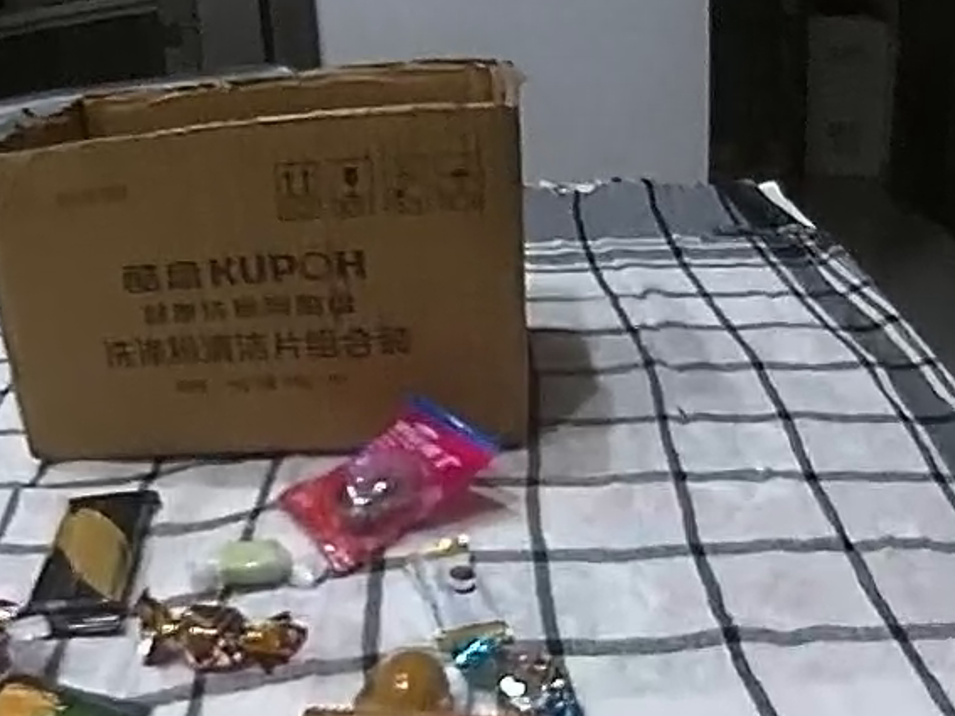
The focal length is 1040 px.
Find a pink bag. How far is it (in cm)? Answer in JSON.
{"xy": [389, 489], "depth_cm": 40.2}
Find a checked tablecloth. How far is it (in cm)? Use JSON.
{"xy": [752, 514], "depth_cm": 40.4}
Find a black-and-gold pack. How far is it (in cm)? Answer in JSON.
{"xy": [95, 556], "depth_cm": 38.8}
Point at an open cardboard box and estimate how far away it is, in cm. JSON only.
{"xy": [255, 278], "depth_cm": 41.8}
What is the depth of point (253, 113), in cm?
51.9
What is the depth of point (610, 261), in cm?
66.0
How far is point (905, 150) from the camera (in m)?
3.19
